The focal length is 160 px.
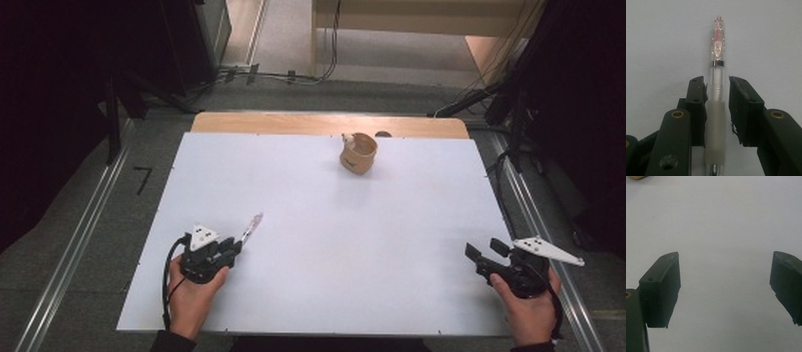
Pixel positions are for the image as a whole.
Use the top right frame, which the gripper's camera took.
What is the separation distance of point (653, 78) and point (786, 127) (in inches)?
3.81

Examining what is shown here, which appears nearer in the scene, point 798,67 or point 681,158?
point 681,158

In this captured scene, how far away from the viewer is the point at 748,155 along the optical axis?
0.106m

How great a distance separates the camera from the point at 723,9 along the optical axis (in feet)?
0.598

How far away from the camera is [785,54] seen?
0.530 feet

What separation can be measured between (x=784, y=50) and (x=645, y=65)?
0.133 m

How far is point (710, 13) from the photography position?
0.174m

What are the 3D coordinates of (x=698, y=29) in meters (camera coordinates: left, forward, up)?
(0.016, 0.158, 0.059)

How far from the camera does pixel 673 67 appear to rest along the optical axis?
0.130 metres

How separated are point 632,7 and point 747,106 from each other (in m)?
0.158

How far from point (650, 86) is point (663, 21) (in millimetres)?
75

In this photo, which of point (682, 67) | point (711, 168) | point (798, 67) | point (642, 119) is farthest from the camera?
point (798, 67)

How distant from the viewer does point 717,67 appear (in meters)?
0.112

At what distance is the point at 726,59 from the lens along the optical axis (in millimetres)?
144

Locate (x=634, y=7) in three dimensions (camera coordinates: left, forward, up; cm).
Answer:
(8.3, 15.8, 8.3)

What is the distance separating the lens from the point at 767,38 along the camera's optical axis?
0.555 feet

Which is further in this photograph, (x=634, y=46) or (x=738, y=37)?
(x=738, y=37)

